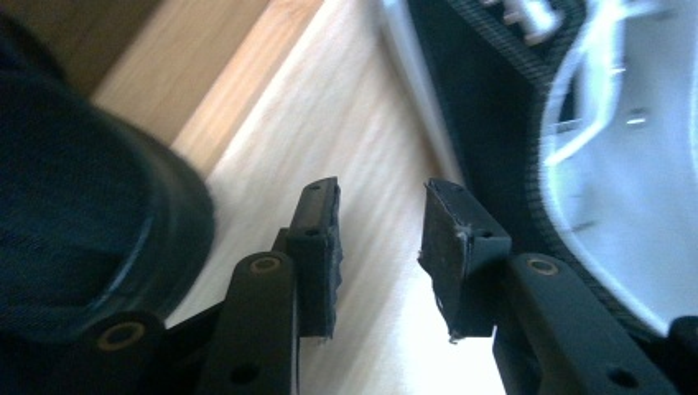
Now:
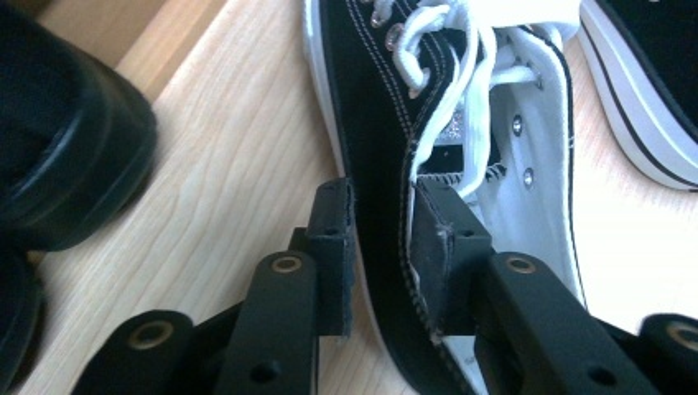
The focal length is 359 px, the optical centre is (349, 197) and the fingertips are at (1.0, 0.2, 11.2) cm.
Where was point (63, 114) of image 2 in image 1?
[131, 227]
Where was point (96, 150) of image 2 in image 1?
[162, 256]
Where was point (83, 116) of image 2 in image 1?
[151, 225]
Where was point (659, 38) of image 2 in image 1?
out of view
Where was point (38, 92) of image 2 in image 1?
[111, 214]
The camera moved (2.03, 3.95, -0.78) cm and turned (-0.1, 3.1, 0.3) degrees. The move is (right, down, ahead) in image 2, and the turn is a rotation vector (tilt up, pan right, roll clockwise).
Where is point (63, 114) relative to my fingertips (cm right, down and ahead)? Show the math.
In image 1: (131, 227)
Lens distortion: small
With the camera's turn undone = (131, 227) rotated by (0.1, -3.1, -0.3) degrees = (104, 229)
Shift in y = 229 - 114 = 115 px
Pixels from centre = 229 - 197 = 32 px
Depth = (focal length · move down - pixels from centre · move ahead) / shift = (359 · 3.95 - 32 · (-0.78)) / 115 = (1418.05 - (-24.96)) / 115 = 1443.01 / 115 = 12.5 cm
Right of the camera ≈ -10.1 cm
Down from the camera ≈ -3.0 cm
From the fingertips = (right, down, depth) - fingertips = (-10.1, -3.0, 12.5) - (1.0, 0.2, 11.2) = (-11.1, -3.2, 1.3) cm
Between the fingers? no
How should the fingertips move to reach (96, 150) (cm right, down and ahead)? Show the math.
In image 1: (162, 256)
Lens distortion: small
With the camera's turn undone = (162, 256) rotated by (0.1, -3.1, -0.3) degrees = (137, 258)
Shift in y = 258 - 150 = 108 px
Pixels from centre = 258 - 197 = 61 px
Depth = (focal length · move down - pixels from centre · move ahead) / shift = (359 · 3.95 - 61 · (-0.78)) / 108 = (1418.05 - (-47.58)) / 108 = 1465.63 / 108 = 13.6 cm
Right of the camera = (x - centre x) · depth / focal length = (96 - 349) · 13.6 / 359 = -9.6 cm
Down from the camera = (y - centre y) · depth / focal length = (150 - 197) · 13.6 / 359 = -1.8 cm
From the fingertips = (right, down, depth) - fingertips = (-9.6, -1.8, 13.6) - (1.0, 0.2, 11.2) = (-10.6, -2.0, 2.4) cm
Between the fingers? no
